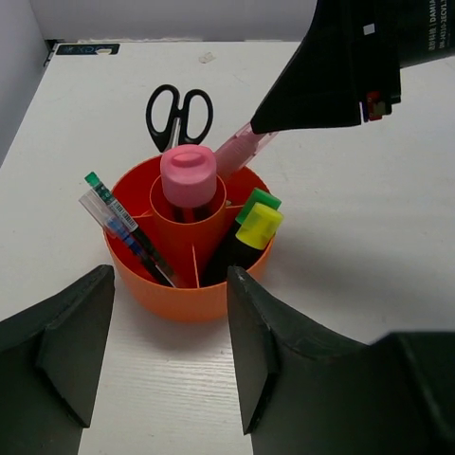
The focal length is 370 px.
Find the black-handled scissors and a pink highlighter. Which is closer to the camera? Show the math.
Black-handled scissors: pixel (165, 136), depth ~ 35.2 cm
Pink highlighter: pixel (188, 166), depth ~ 26.9 cm
Comparison: 26.9 < 35.2
Closer to the camera: pink highlighter
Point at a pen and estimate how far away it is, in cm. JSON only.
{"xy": [91, 201], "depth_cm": 30.1}
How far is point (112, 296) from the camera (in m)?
0.149
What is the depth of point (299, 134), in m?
0.502
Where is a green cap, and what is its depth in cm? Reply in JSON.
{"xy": [260, 196], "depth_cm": 30.3}
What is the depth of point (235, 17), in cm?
64.1
